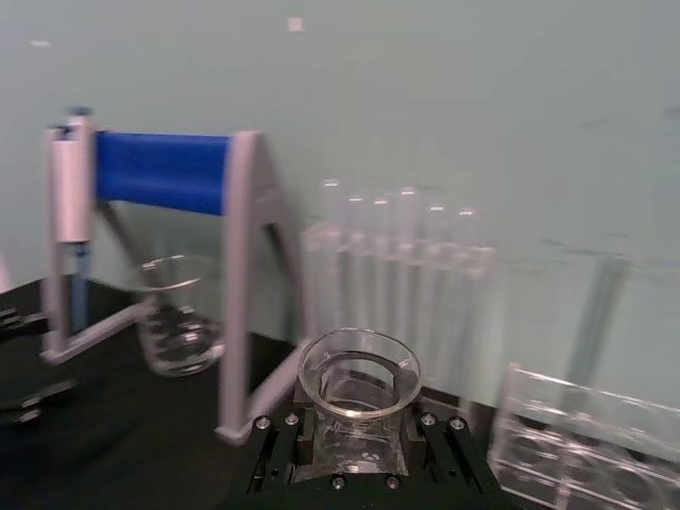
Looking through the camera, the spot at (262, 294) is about 53.5 cm away.
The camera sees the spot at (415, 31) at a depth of 33.2 cm.
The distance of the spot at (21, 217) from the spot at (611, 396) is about 96.8 cm.
